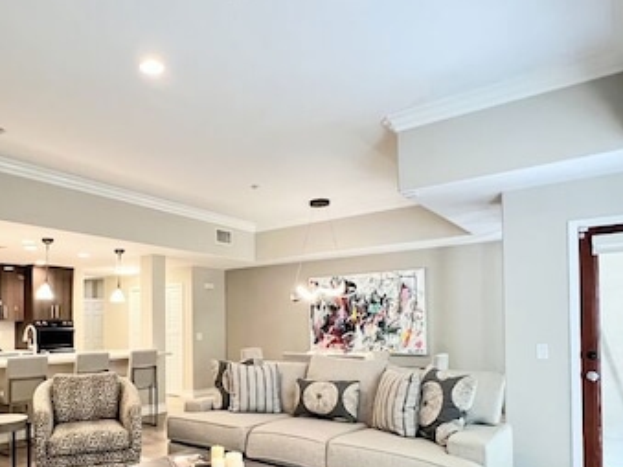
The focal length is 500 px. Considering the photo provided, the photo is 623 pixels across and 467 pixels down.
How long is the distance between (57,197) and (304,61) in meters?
3.05

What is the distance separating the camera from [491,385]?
370 centimetres

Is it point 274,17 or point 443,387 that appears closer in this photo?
point 274,17

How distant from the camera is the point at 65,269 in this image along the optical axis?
8374 mm

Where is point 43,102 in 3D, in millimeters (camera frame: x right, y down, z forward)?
(-1864, -908, 3369)

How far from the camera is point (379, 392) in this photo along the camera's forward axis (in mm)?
3791

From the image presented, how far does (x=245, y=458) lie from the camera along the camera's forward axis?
353 cm

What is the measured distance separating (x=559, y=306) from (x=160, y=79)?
11.1 feet

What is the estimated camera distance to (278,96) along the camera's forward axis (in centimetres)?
365

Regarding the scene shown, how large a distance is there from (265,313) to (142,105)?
5.60m

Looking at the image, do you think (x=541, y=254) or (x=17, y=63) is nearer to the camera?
(x=17, y=63)

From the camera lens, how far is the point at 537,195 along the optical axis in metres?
4.46

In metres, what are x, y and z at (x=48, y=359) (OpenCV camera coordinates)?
(-2.85, 1.34, 4.89)

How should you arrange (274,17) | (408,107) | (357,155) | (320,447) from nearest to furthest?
(274,17) < (320,447) < (408,107) < (357,155)

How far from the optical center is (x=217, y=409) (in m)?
4.29

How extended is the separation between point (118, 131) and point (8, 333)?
5.84 m

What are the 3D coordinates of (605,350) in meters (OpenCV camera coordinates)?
(2.13, 0.91, 4.16)

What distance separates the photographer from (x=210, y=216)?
22.9 feet

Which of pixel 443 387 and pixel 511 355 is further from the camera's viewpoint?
pixel 511 355

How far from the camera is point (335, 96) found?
3.74 metres

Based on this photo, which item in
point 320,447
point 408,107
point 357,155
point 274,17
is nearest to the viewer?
point 274,17

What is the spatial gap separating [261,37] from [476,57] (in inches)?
51.9

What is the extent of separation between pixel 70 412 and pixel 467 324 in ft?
17.1
